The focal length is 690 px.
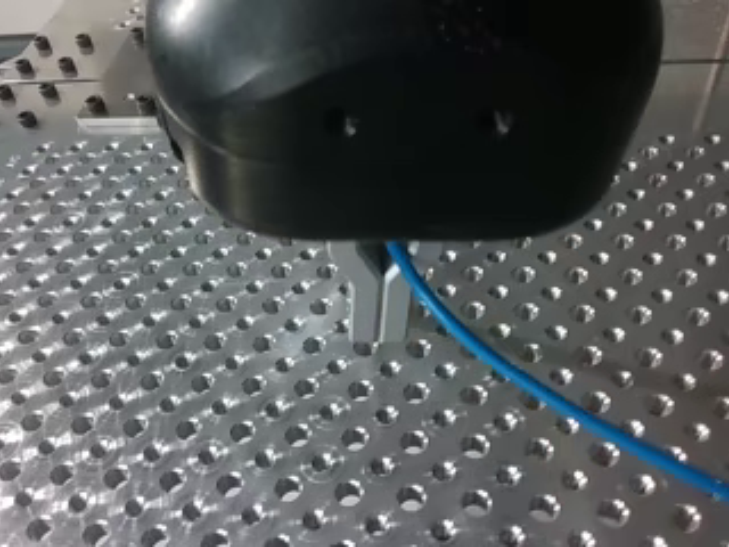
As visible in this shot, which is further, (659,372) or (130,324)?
(130,324)

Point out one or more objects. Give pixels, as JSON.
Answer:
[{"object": "cable", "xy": [566, 411]}]

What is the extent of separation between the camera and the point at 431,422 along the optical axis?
0.239 meters

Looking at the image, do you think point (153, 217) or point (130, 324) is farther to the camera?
point (153, 217)

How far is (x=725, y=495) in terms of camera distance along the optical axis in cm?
20.9

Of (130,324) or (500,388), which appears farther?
(130,324)

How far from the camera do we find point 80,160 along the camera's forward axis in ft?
1.198

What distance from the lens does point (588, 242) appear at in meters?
0.293

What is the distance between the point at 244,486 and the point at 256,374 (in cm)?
4.6

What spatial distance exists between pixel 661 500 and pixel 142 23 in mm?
426

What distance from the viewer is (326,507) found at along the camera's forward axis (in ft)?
0.721

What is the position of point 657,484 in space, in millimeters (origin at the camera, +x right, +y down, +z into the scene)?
(90, 65, 218)

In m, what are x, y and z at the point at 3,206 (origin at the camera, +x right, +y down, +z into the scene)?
(-0.182, -0.034, 0.342)

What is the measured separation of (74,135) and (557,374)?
0.947 ft

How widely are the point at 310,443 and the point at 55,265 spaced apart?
0.155m

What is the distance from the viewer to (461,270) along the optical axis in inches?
11.33

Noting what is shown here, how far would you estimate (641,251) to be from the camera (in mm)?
287

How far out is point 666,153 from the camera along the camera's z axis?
32.9cm
